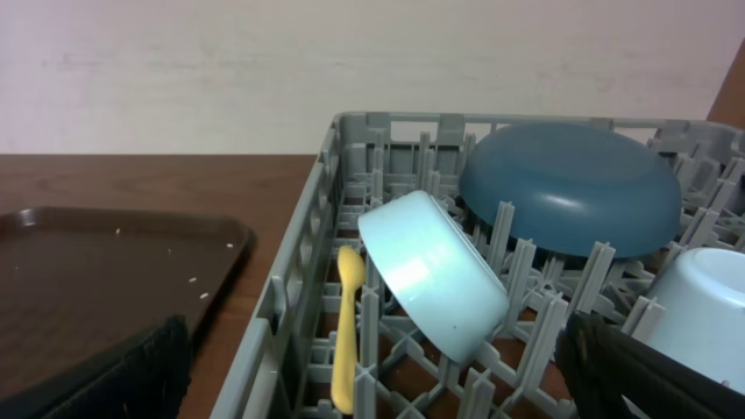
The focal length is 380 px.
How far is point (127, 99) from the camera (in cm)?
56.4
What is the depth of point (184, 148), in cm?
60.2
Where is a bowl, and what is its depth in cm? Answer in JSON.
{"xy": [446, 286], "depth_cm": 20.6}
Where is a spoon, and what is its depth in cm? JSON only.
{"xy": [350, 263], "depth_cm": 32.7}
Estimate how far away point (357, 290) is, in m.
0.318
